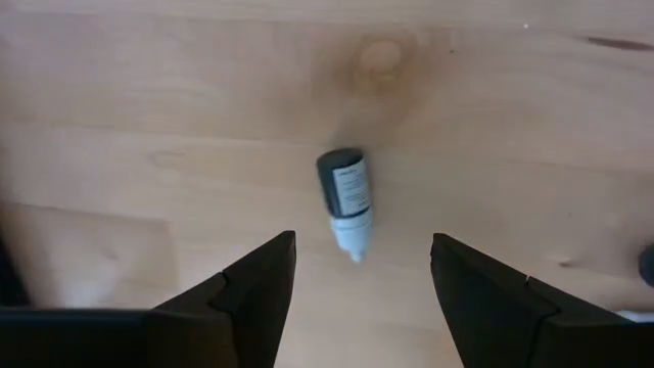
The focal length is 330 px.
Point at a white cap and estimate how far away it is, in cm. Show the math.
Location: (353, 228)
Edge pixels: (338, 242), (371, 233)
Span in the image = √((371 - 338)² + (242 - 233)²) = 34 px
True span ≈ 1.6 cm
Distance = focal length · true span / span in the image = 330 · 1.6 / 34 = 15.5 cm
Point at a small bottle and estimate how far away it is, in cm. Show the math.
Location: (341, 164)
Edge pixels: (328, 209), (370, 201)
Span in the image = √((370 - 328)² + (209 - 201)²) = 43 px
True span ≈ 1.8 cm
Distance = focal length · true span / span in the image = 330 · 1.8 / 43 = 13.8 cm
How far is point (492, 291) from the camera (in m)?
0.070
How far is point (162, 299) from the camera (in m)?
0.198
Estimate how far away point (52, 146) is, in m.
0.160
